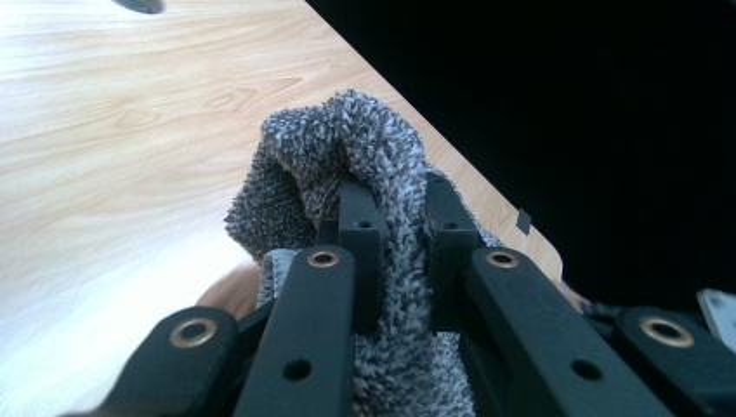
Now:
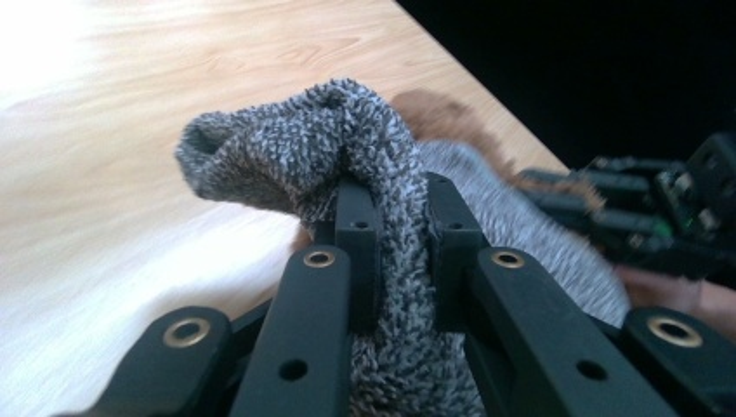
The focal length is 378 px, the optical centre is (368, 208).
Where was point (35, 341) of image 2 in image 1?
out of view
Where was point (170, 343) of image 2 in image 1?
on the gripper
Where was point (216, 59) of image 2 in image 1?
[126, 111]
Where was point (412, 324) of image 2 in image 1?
moved
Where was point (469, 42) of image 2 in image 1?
[418, 77]
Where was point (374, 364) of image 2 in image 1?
moved
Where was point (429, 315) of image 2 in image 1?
moved
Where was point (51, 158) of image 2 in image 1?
out of view
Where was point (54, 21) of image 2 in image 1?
out of view
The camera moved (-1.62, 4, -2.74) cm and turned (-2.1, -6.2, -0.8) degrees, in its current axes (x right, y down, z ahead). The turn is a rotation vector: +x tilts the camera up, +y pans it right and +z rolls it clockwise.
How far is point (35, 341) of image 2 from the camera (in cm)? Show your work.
Same point in image 1: out of view, so can't triangulate
Estimated depth ≈ 15.9 cm
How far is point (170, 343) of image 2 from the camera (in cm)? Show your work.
Same point in image 1: it moves with the camera, so can't triangulate
Estimated depth ≈ 5.8 cm
